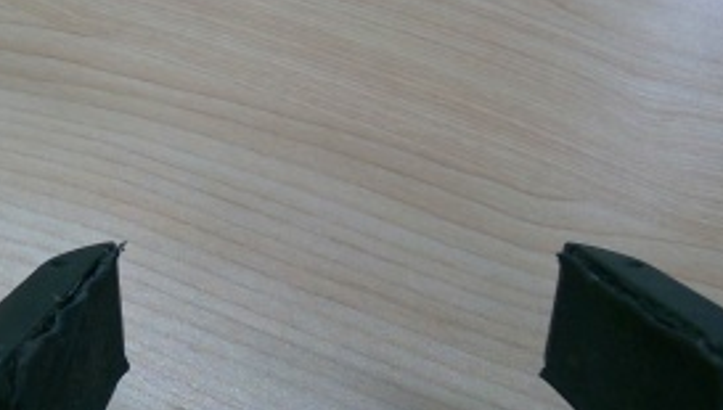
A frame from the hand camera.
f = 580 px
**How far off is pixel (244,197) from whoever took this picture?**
~15.8 centimeters

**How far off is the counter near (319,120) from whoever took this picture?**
~17.8 centimeters

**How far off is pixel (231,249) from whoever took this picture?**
~14.7 centimeters

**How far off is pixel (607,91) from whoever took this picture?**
~20.1 centimeters

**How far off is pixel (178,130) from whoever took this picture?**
~16.8 centimeters

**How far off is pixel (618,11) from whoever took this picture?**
~22.8 centimeters

